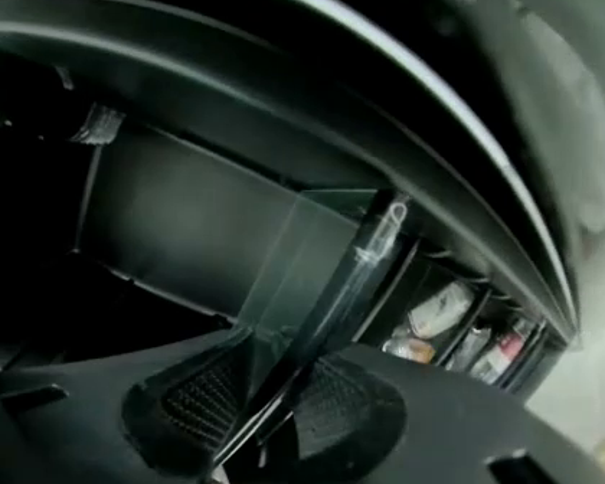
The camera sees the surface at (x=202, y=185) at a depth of 0.320 m.
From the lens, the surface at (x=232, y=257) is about 0.373 m away.
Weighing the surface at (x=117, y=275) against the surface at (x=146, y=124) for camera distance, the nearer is the surface at (x=146, y=124).
